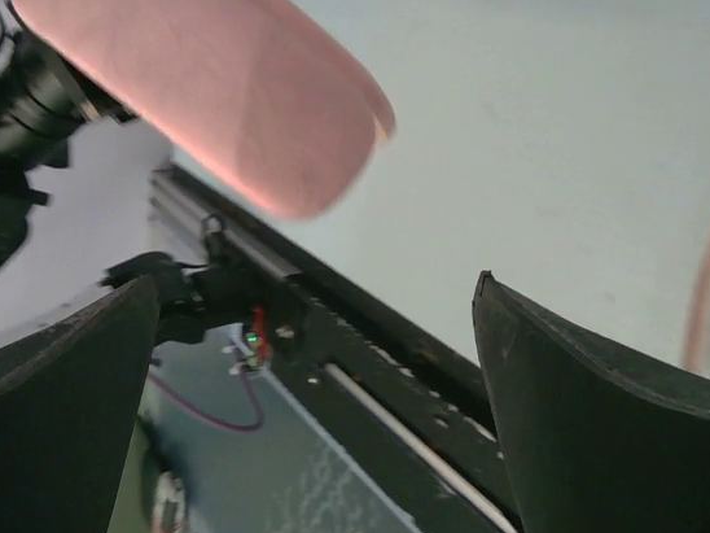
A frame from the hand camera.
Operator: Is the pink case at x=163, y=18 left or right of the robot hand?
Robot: left
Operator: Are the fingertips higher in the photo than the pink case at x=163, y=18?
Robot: no
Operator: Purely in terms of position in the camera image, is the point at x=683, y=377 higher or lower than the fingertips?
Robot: lower
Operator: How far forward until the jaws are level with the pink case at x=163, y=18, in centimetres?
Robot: 10.9
